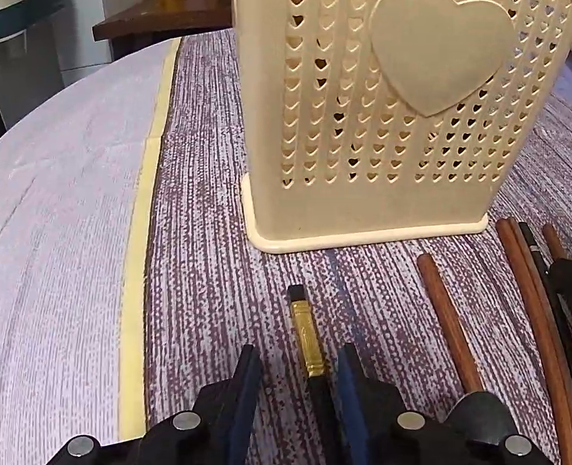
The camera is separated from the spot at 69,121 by 26 centimeters.
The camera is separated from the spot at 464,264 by 16 centimeters.
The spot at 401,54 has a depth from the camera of 10 centimeters.
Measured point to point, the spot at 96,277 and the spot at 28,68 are 78 centimeters apart.
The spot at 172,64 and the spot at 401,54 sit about 29 centimeters from each other.
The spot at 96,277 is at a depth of 15 centimeters.
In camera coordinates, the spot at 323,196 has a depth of 15 centimeters.
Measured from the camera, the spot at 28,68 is 59 centimeters away.
